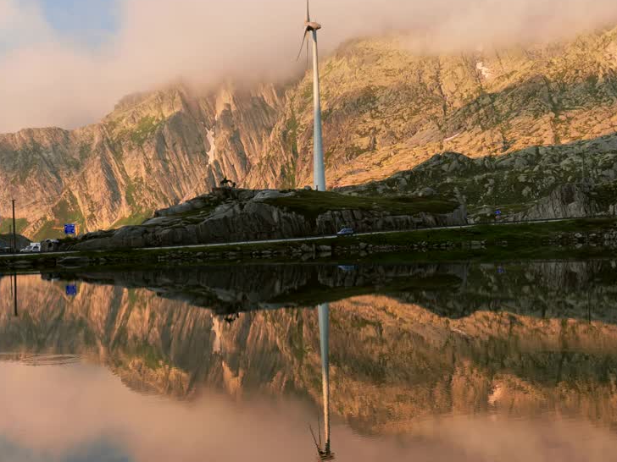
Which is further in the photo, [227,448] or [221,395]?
[221,395]

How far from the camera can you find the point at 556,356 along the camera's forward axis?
3301 centimetres

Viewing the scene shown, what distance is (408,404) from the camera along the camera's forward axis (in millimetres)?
26983

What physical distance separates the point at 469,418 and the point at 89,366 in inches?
933

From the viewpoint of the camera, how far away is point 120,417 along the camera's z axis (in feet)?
93.5

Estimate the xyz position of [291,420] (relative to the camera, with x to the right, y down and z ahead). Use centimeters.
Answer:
(-58, 716, 2633)

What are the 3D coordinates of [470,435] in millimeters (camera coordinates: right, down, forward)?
(5425, 6836, 22700)

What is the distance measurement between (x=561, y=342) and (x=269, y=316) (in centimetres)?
2396

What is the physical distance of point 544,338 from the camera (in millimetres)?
38164

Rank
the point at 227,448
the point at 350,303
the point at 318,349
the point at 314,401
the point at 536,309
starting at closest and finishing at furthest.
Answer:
the point at 227,448 < the point at 314,401 < the point at 318,349 < the point at 536,309 < the point at 350,303

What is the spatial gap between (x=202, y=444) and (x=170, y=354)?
1824 cm

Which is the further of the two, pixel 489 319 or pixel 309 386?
pixel 489 319

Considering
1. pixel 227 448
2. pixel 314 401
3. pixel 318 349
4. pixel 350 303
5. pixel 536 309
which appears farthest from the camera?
pixel 350 303

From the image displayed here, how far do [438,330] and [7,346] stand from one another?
28.7 m

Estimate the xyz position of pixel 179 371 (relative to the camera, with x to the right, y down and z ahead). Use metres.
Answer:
(-6.70, 7.36, 37.04)

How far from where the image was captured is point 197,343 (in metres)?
44.2

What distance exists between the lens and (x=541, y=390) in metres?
27.2

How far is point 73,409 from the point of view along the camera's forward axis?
30.1m

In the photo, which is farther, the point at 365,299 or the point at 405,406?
the point at 365,299

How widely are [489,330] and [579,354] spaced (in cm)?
910

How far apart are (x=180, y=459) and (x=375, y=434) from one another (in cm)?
650

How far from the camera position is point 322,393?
2978 centimetres

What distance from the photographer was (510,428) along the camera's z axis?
22770 millimetres
